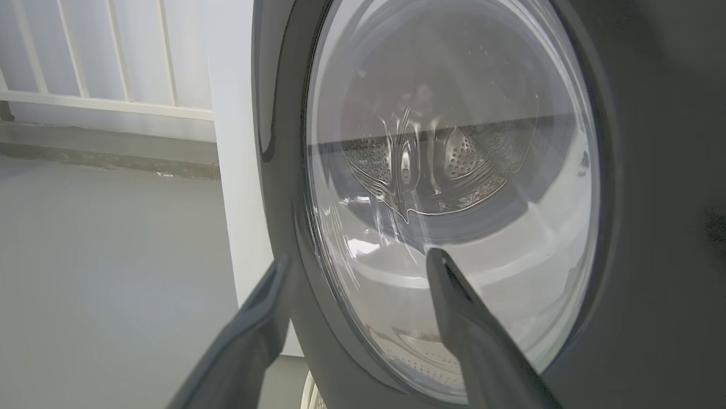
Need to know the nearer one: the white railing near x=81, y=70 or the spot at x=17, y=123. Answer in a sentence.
Of the white railing near x=81, y=70 and the spot at x=17, y=123, the one in front from the camera's view is the white railing near x=81, y=70.
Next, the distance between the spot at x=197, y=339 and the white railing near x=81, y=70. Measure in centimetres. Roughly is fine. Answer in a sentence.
The spot at x=197, y=339 and the white railing near x=81, y=70 are 108cm apart.
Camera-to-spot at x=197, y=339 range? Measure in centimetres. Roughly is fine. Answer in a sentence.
The spot at x=197, y=339 appears at a camera distance of 62cm.
